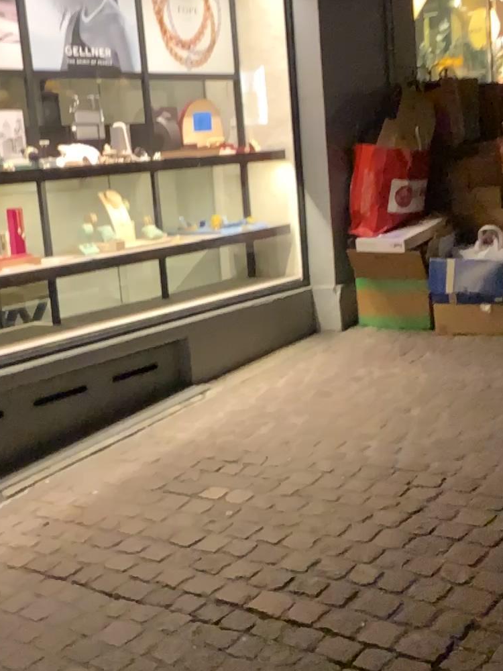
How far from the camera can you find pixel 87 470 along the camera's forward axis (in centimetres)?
404

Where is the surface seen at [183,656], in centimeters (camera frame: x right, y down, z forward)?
(-17, 81, 268)

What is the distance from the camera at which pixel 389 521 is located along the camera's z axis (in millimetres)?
3315

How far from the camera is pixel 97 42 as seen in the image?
4.91 meters

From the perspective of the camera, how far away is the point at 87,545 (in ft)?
11.1

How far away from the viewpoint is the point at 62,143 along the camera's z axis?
15.7 feet

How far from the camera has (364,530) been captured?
327cm

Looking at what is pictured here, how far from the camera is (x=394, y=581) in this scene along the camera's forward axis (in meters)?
2.94

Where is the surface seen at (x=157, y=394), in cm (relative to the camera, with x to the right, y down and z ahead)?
(-43, 27, 491)

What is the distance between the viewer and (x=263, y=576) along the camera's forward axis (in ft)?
10.0

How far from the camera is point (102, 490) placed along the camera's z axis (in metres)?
3.82
